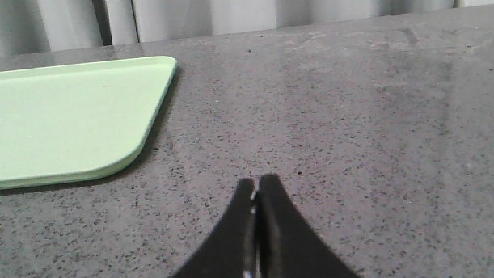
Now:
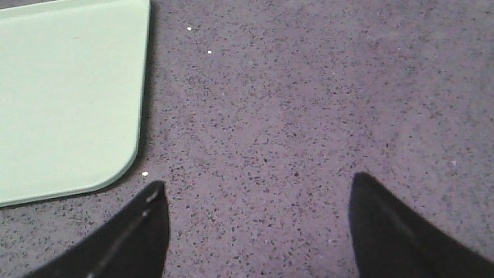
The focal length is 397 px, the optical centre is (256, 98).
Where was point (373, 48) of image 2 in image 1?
[381, 91]
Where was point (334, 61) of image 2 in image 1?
[342, 99]
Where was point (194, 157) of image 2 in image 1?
[196, 160]
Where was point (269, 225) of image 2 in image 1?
hidden
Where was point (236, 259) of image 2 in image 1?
hidden
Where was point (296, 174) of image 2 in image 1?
[299, 173]
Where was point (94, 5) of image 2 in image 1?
[126, 68]
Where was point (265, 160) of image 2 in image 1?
[268, 163]
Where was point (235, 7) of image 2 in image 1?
[252, 69]
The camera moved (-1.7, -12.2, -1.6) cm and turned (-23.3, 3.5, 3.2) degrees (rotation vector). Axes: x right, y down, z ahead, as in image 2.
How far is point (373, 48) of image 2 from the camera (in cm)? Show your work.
In image 1: (381, 91)
Lens distortion: small
Without the rotation = (381, 91) rotated by (23.3, -3.5, -3.2) degrees = (360, -87)
Disparity in y = -87 - 48 = -135 px
Pixels from centre = -87 - 98 = -185 px
Depth = (focal length * move down - pixels from centre * move ahead) / disparity = (397 * (-12.2) - (-185) * (-1.6)) / (-135) = (-4843.4 - 296) / (-135) = -5139.4 / (-135) = 38.1 cm
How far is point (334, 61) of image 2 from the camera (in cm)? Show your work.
In image 1: (342, 99)
Lens distortion: small
Without the rotation = (342, 99) rotated by (23.3, -3.5, -3.2) degrees = (318, -75)
Disparity in y = -75 - 61 = -136 px
Pixels from centre = -75 - 98 = -173 px
Depth = (focal length * move down - pixels from centre * move ahead) / disparity = (397 * (-12.2) - (-173) * (-1.6)) / (-136) = (-4843.4 - 276.8) / (-136) = -5120.2 / (-136) = 37.6 cm
